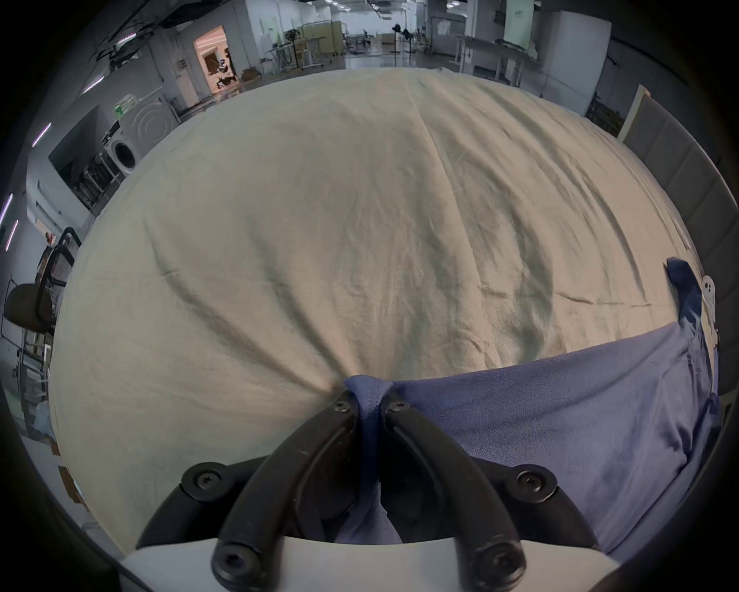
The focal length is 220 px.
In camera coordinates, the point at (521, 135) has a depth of 19 centimetres.
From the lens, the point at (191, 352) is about 10 centimetres away.
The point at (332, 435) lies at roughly 7 centimetres from the camera.
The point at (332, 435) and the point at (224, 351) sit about 9 centimetres from each other.
